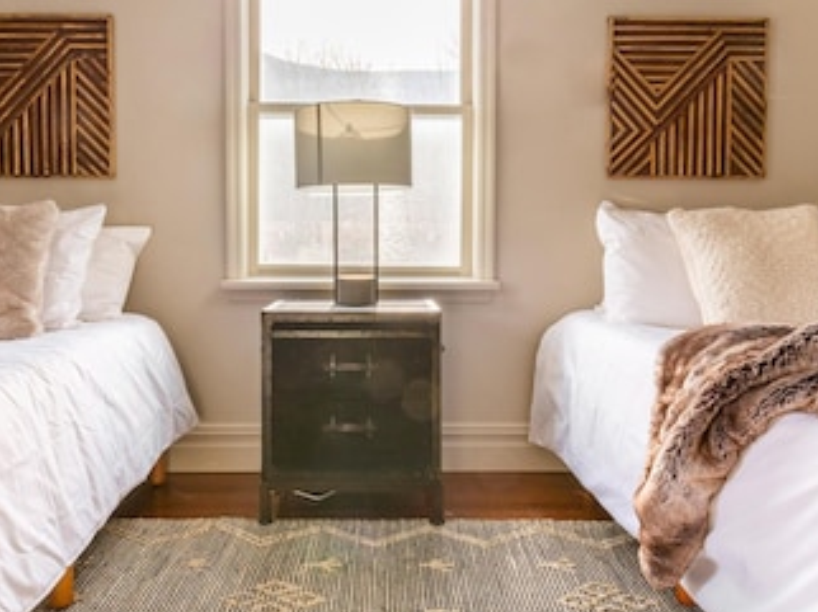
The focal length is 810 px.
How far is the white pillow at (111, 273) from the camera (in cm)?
290.8
